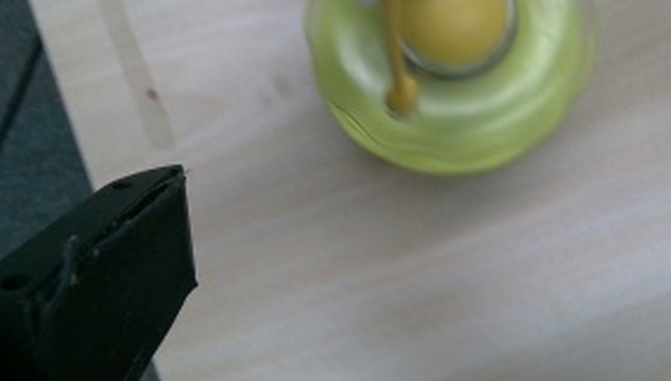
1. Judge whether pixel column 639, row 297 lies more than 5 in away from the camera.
Yes
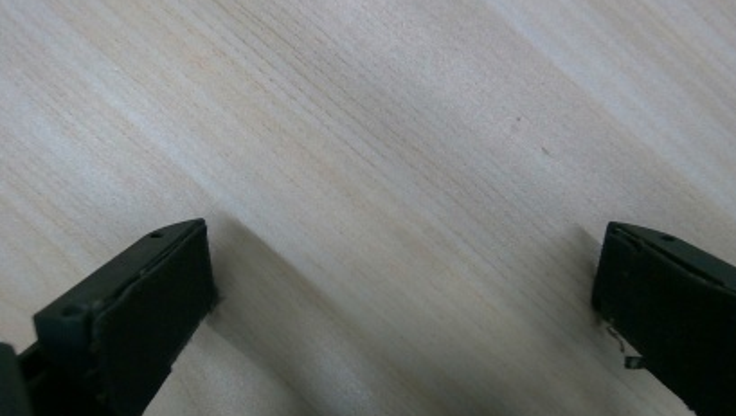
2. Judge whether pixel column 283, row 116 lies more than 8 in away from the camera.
No
